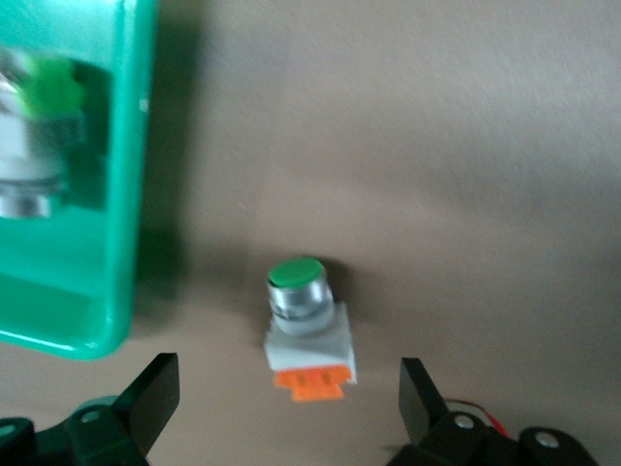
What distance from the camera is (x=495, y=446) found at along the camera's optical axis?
100 mm

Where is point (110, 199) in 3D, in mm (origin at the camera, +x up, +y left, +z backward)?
(15, 80, -146)

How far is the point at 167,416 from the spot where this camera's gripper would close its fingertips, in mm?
51

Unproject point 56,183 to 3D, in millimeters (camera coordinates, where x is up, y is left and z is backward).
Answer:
(21, 103, -149)

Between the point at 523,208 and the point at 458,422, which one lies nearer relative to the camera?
the point at 458,422

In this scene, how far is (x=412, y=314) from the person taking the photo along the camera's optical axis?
0.613ft

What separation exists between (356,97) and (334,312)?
95mm

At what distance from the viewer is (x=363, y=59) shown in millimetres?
144

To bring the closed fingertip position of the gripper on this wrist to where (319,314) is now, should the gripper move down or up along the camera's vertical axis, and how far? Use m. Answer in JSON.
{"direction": "up", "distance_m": 0.028}

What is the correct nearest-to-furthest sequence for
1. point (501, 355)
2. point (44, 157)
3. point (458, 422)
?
point (458, 422) → point (44, 157) → point (501, 355)

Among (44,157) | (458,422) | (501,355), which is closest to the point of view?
(458,422)

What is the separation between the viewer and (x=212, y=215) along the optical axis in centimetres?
17.3

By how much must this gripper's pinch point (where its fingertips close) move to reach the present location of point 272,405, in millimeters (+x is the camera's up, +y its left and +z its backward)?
(-36, 14, -54)

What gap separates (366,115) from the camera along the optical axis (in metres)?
0.152

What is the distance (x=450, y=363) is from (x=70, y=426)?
0.169 metres

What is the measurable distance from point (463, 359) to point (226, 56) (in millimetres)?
182

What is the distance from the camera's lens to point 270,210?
0.561 ft

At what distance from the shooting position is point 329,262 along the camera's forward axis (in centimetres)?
18.0

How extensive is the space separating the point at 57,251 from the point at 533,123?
0.225m

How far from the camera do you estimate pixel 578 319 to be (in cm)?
18.1

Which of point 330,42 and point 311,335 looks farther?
point 311,335

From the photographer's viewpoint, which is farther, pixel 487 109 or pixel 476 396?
pixel 476 396

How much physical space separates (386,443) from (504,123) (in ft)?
0.613

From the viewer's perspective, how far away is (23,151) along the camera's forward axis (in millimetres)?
132

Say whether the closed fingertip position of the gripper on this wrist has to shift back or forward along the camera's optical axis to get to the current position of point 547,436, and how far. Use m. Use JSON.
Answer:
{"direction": "back", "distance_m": 0.069}

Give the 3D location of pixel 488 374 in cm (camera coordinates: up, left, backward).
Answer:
(-7.2, -9.3, -19.8)

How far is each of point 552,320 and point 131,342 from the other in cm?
22.0
